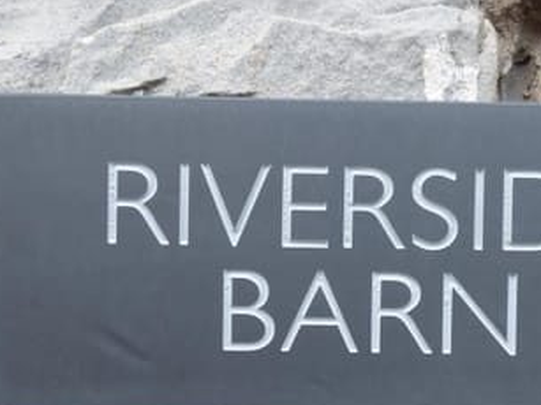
Query: Edge to edge, how wide is the silver letter near <298, 206>? No need to be exact.
Result: 1 inch
Query: In this picture, how far from the camera is the silver letter near <298, 206>? No need to be exact.
Result: 25 inches
Query: Estimate the distance from the camera to the slate sign near <363, 259>. No need to be exact.
Result: 25 inches
